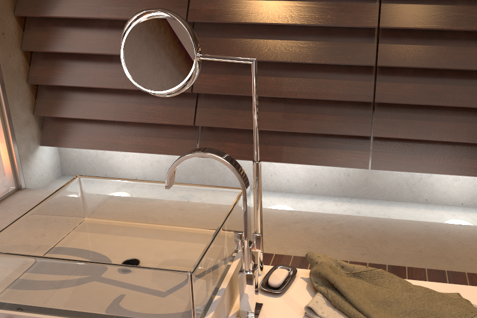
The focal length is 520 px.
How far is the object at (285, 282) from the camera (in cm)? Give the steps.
Edges: (290, 266), (269, 292)
Physical size ≈ 7.7 cm
Size in pixels = √((290 − 269)² + (292 − 266)²) = 33 px
Depth = focal length × physical size / size in pixels = 520 × 7.7 / 33 = 121.3 cm
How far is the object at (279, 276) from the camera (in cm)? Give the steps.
Edges: (284, 268), (272, 287)
Physical size ≈ 5.1 cm
Size in pixels = √((284 − 272)² + (287 − 268)²) = 22 px
Depth = focal length × physical size / size in pixels = 520 × 5.1 / 22 = 120.5 cm
